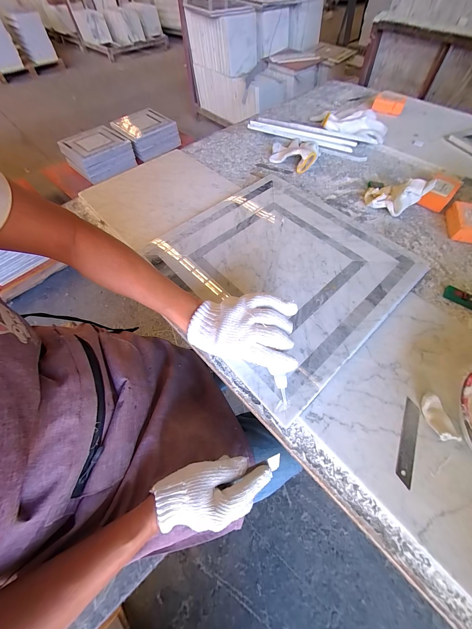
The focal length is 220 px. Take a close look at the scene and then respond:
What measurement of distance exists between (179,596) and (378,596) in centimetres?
66.4

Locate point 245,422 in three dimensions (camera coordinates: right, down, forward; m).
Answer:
(0.020, 0.214, 0.436)

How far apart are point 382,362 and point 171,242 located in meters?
0.42

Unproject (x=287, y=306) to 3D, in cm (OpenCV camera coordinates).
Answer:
(6.3, -1.0, 27.4)

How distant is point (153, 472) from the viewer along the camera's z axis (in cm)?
31.9

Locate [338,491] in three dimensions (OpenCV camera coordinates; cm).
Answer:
(12.5, 21.5, 26.8)

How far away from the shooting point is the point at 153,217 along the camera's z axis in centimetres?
49.6

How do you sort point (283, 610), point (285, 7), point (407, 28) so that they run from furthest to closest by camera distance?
1. point (285, 7)
2. point (407, 28)
3. point (283, 610)

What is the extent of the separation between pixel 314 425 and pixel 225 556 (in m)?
0.88

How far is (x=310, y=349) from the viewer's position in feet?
1.07

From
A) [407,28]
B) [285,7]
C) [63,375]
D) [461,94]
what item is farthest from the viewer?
[285,7]

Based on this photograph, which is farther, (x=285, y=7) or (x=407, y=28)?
(x=285, y=7)

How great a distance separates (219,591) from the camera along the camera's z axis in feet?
2.43

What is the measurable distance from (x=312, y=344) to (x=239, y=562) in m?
0.95

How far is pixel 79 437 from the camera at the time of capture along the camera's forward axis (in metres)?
0.27

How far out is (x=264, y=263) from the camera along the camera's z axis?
0.41m

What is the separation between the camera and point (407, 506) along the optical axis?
0.25m

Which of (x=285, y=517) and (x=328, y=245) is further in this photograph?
(x=285, y=517)

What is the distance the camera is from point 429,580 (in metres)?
0.23

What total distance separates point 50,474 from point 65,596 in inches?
4.16

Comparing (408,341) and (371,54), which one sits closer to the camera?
(408,341)

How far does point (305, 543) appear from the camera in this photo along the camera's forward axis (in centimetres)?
80.3

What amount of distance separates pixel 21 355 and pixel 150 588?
1043mm
